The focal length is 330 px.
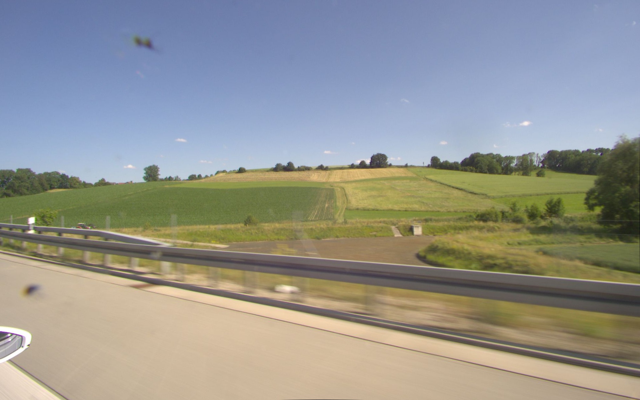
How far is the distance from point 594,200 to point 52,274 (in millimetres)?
77874

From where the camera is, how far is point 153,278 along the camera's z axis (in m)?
7.02

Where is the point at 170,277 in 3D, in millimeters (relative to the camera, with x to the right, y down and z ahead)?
(-3262, 1493, 7124)

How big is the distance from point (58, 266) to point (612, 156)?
7925 centimetres

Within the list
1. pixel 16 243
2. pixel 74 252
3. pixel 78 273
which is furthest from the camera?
pixel 16 243

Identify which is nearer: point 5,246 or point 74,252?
point 74,252

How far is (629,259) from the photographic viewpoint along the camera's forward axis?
37.0 metres

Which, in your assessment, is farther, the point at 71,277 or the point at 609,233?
the point at 609,233

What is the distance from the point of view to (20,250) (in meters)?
12.0

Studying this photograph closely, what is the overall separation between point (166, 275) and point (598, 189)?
3148 inches

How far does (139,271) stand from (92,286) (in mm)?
1488

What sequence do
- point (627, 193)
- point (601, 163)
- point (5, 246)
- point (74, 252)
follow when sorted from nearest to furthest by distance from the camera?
point (74, 252), point (5, 246), point (627, 193), point (601, 163)

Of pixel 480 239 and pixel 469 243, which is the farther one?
pixel 480 239

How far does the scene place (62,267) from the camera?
8.73 metres

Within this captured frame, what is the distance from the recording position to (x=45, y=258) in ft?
32.6

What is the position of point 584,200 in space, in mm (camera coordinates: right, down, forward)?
(51069, -962, 63219)

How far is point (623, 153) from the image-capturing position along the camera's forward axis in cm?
5778

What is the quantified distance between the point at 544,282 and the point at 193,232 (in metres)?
71.1

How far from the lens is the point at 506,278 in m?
32.9

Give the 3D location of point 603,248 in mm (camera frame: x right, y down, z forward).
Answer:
(39636, 5700, 45858)

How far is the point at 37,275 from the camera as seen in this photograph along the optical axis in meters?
7.46

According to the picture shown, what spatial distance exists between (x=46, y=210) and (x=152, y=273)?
27428 millimetres

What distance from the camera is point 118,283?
669cm
